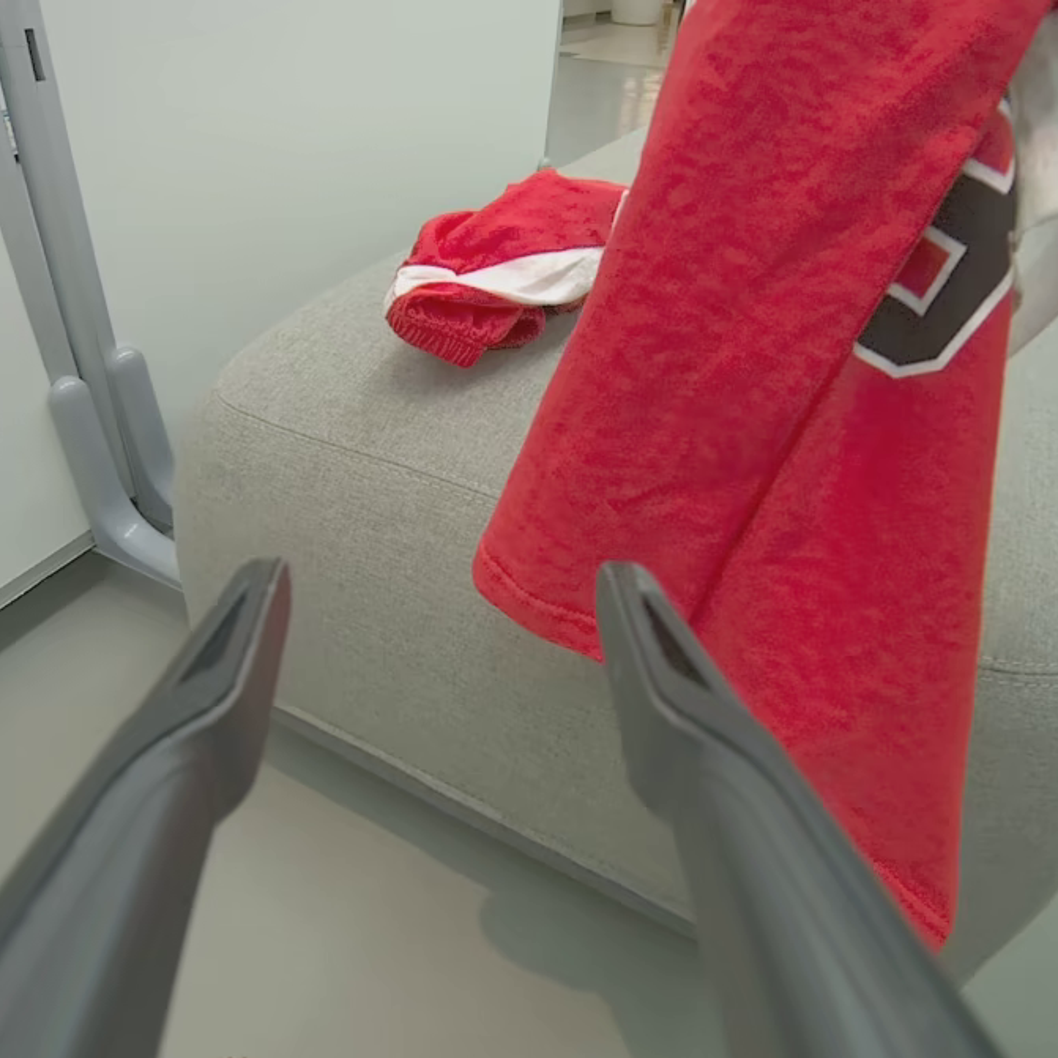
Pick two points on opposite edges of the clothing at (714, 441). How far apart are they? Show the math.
Physical size ≈ 12.9 cm
Edge pixels: (533, 422), (990, 472)
Size in the image = √((990 − 533)² + (472 − 422)²) = 460 px
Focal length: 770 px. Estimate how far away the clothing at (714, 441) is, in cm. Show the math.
Distance = focal length × physical size / size in the image = 770 × 12.9 / 460 = 21.6 cm
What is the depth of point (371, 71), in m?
0.901
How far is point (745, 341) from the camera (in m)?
0.210
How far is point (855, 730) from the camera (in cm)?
24.5
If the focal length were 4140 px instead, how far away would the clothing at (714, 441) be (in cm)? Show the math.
Distance = focal length × physical size / size in the image = 4140 × 12.9 / 460 = 116.1 cm
